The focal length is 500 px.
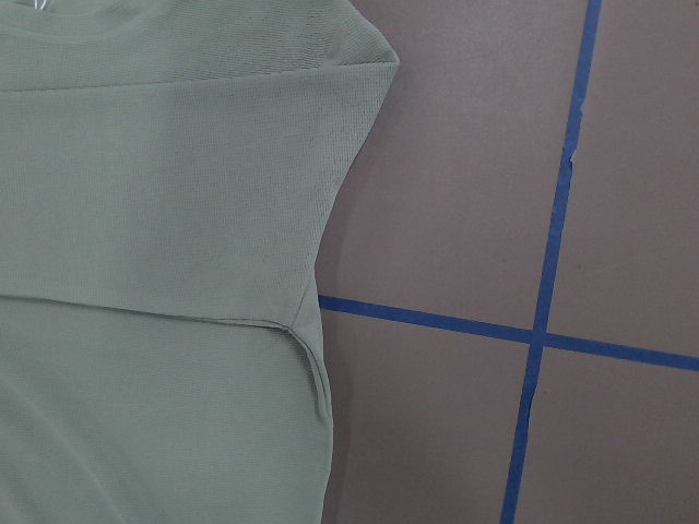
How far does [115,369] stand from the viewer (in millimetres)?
368

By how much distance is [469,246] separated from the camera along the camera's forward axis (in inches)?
14.61

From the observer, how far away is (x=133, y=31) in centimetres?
37.6

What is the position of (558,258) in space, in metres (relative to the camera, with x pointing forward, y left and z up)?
(0.370, -0.152, 0.002)

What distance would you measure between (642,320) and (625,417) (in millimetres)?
72

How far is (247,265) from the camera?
14.50 inches

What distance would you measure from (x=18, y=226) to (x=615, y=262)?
440 mm

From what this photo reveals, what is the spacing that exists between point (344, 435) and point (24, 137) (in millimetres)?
323

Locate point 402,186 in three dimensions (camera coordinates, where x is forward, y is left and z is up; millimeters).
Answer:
(373, -38, 55)

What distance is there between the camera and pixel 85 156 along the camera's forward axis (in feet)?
1.22

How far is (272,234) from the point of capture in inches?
14.49

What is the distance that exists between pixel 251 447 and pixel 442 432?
0.14 m

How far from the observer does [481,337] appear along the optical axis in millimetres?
369

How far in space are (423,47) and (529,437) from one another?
11.70 inches

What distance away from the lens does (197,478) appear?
14.39 inches

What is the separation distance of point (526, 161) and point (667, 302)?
146 mm

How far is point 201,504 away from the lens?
0.36 m

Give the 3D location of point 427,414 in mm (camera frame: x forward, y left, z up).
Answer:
(369, -56, -112)
